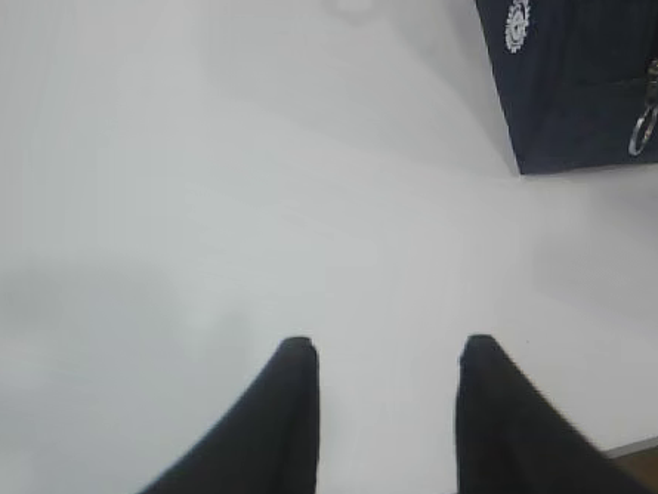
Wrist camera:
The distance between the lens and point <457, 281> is 0.404 m.
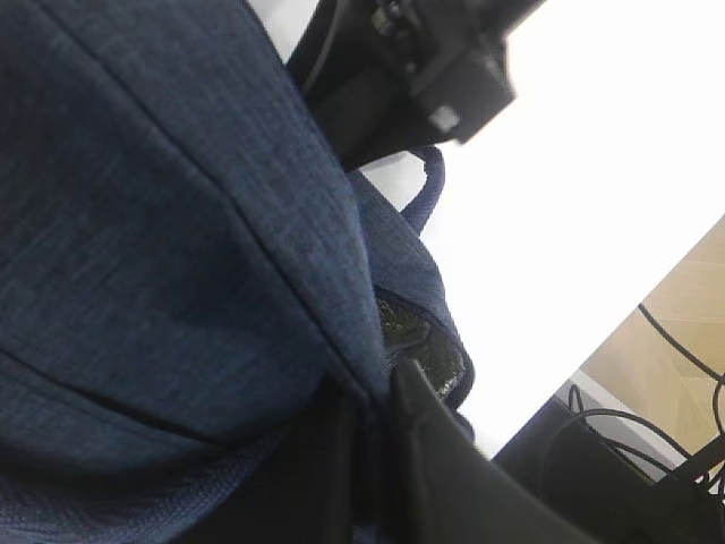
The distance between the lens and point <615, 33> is 0.367 m.
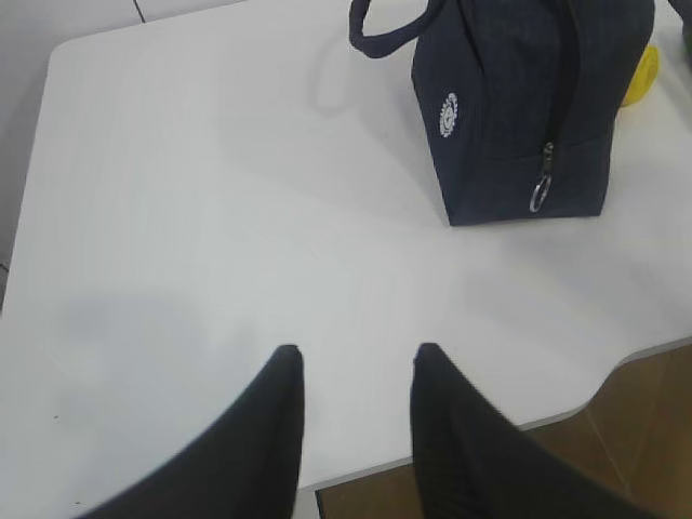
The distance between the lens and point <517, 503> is 0.063 m.
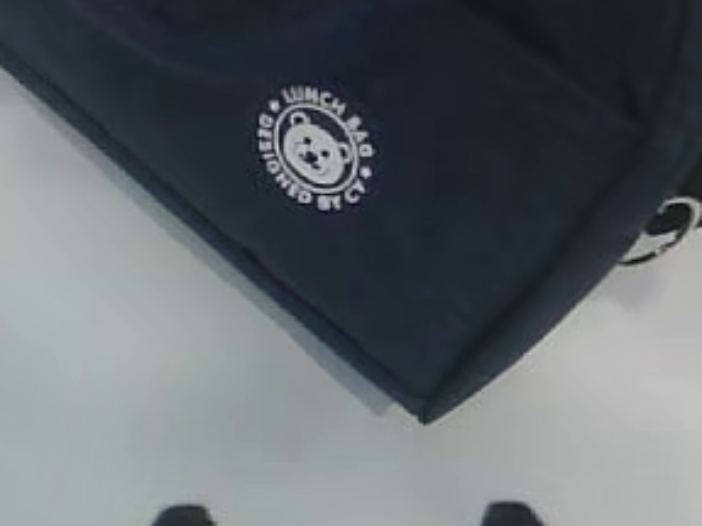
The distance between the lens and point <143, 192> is 0.380 m.
